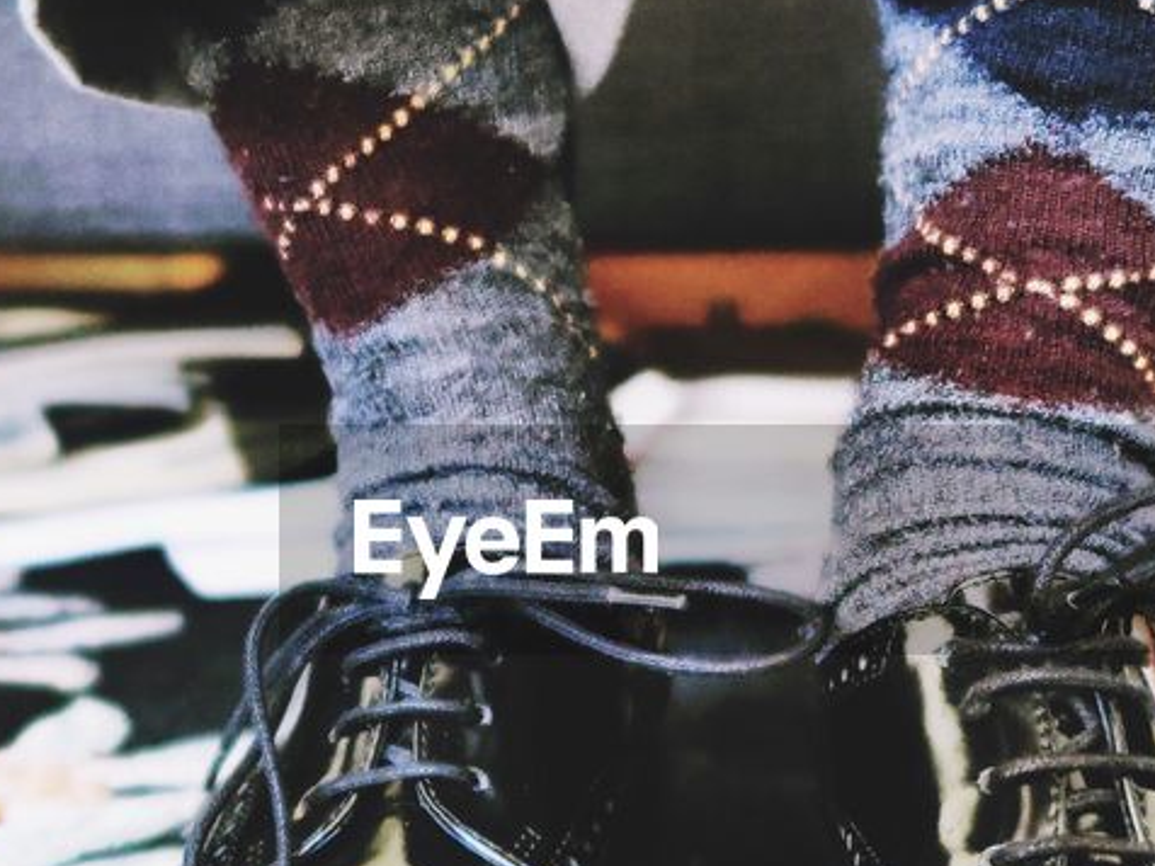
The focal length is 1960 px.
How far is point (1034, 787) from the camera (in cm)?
40.0
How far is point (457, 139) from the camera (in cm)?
49.4
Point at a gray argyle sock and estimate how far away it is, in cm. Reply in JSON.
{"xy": [1078, 110], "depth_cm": 46.6}
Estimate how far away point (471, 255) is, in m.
0.498
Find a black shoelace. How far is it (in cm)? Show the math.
Location: (404, 707)
Opposite edges: (212, 767), (809, 600)
Span in the image = sqrt((809 - 212)^2 + (767 - 600)^2) = 620 px
Physical span ≈ 13.8 cm
Distance = focal length * physical span / span in the image = 1960 * 13.8 / 620 = 43.6 cm
